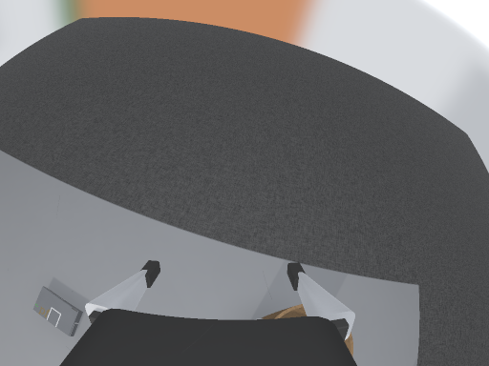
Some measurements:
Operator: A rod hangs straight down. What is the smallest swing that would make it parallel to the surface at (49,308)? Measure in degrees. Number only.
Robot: 90
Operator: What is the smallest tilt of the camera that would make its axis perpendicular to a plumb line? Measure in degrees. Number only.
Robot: 53
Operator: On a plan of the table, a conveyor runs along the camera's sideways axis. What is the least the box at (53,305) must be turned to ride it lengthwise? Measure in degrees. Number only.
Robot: 15
